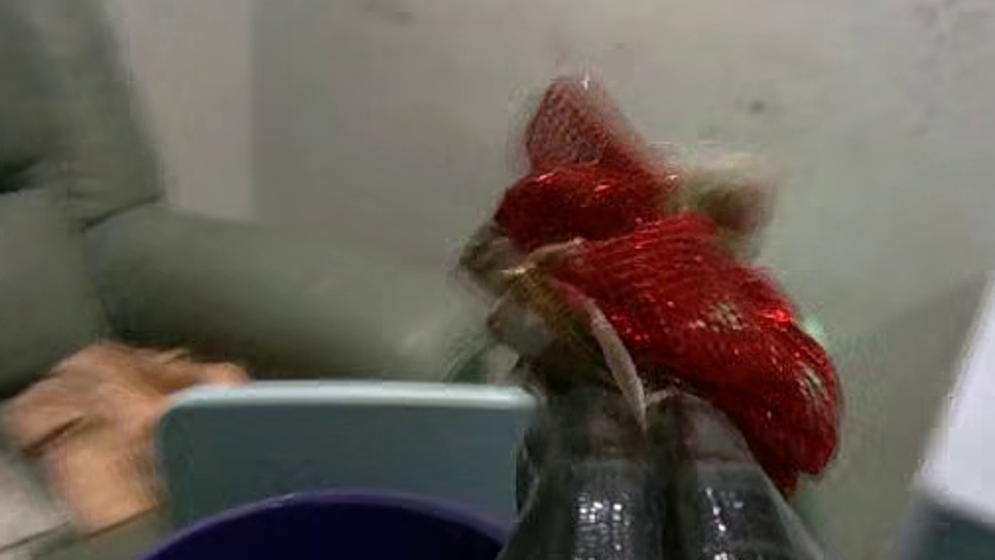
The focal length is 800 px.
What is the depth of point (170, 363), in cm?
93.4
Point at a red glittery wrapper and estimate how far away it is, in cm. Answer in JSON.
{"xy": [704, 324], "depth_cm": 10.0}
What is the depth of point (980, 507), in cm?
35.5
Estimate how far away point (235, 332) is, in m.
0.95
